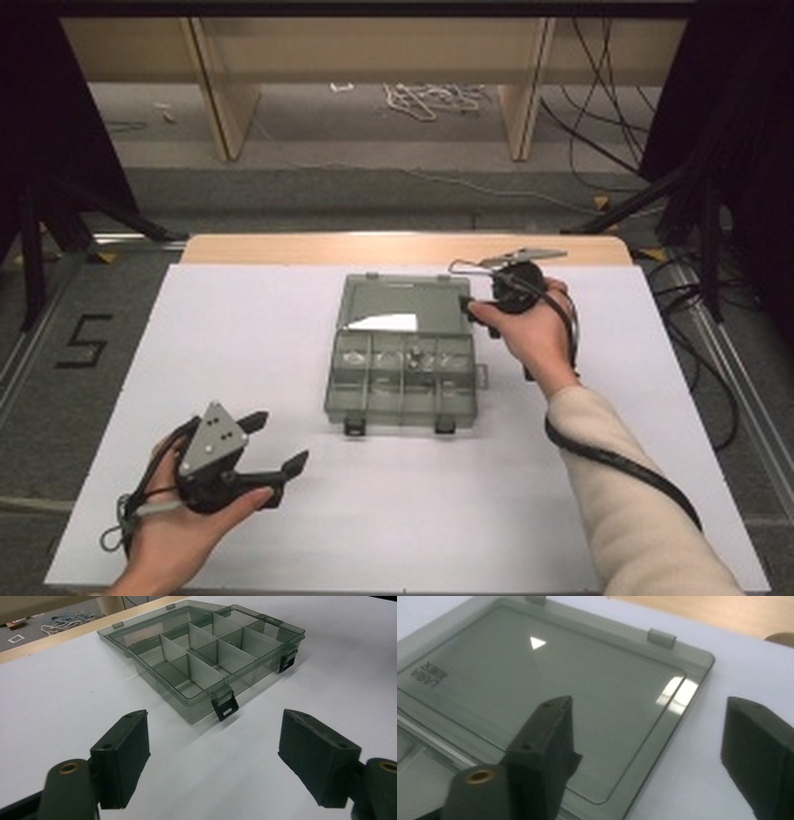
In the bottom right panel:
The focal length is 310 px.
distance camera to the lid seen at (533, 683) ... 215 mm
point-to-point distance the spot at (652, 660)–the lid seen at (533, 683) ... 83 mm
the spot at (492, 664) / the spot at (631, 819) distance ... 147 mm
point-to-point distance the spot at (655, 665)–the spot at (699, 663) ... 29 mm
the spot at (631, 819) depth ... 160 mm
